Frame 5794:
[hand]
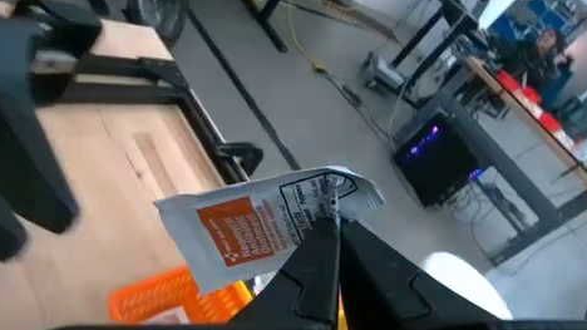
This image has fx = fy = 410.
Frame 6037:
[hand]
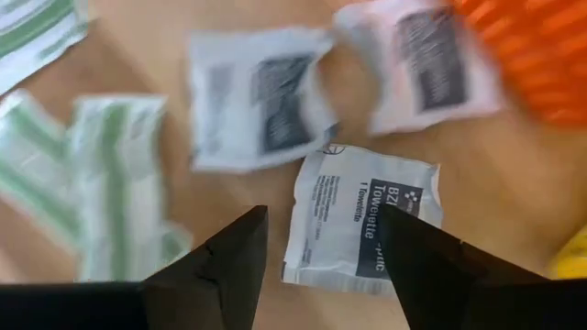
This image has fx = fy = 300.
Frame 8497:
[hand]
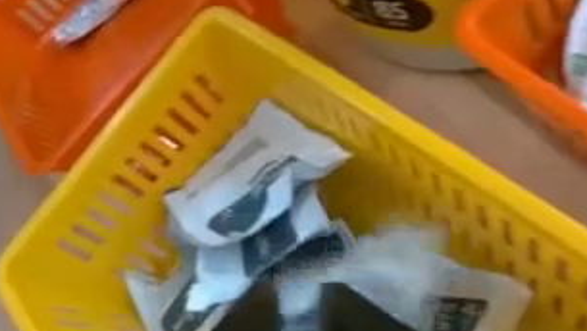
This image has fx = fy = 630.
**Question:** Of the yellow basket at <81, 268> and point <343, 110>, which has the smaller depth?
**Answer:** Point <343, 110>.

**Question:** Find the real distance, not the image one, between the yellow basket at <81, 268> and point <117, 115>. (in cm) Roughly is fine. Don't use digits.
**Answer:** Five centimetres.

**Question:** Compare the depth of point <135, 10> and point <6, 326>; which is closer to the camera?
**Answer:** Point <6, 326>.

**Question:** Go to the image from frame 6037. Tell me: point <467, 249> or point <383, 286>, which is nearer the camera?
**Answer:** Point <467, 249>.

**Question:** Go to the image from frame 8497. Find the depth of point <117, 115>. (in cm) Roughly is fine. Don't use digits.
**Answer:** Nineteen centimetres.

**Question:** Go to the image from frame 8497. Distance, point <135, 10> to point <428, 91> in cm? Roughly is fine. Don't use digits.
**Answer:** Fifteen centimetres.

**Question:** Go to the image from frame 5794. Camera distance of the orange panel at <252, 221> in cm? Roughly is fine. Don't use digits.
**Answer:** Twelve centimetres.

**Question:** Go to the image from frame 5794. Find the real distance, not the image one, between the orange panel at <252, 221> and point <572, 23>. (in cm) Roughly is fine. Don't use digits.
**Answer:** Four hundred forty-nine centimetres.

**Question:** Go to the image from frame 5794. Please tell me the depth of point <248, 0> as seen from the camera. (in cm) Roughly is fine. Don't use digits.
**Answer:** Three hundred twenty-six centimetres.

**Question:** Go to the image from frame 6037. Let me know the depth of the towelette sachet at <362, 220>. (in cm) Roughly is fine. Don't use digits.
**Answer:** Ten centimetres.

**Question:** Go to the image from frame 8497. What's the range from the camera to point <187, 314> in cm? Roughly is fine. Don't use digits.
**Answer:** Twenty centimetres.

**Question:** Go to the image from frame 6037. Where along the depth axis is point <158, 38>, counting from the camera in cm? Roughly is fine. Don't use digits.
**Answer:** Ten centimetres.

